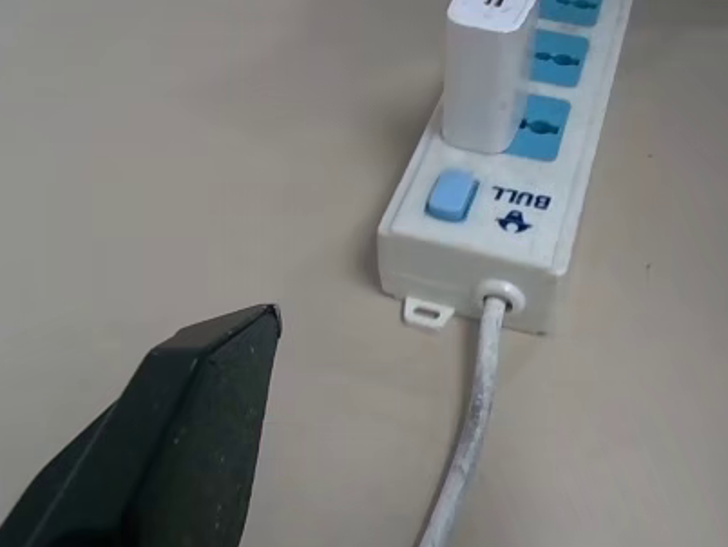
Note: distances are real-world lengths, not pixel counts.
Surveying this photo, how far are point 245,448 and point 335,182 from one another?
17.0cm

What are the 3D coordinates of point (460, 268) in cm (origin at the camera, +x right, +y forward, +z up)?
(2.8, 20.3, 0.1)

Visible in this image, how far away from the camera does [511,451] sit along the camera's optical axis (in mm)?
188

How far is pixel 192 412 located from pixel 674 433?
156 millimetres

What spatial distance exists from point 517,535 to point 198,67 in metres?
0.215

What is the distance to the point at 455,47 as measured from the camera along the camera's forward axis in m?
0.194

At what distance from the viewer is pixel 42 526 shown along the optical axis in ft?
0.205

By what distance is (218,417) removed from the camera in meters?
0.079

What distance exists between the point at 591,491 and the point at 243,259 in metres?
0.126

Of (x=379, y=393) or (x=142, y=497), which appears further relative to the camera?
(x=379, y=393)

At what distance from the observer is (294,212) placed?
243mm

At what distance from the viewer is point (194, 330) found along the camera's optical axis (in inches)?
3.63

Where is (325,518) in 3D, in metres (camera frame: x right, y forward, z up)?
(-0.009, 0.181, -0.062)

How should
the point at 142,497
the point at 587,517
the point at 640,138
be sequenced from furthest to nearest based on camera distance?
the point at 640,138
the point at 587,517
the point at 142,497

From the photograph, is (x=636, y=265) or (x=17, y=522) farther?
(x=636, y=265)

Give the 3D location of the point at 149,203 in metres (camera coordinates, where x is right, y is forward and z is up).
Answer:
(-0.071, 0.248, 0.023)

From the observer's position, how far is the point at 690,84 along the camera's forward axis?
0.274m

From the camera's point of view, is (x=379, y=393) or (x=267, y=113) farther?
(x=267, y=113)

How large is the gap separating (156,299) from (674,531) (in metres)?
0.161

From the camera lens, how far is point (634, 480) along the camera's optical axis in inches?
7.09

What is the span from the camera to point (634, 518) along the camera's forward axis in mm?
174

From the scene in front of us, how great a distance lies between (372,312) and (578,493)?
0.079 metres

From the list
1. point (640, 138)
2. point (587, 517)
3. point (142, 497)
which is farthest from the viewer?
point (640, 138)
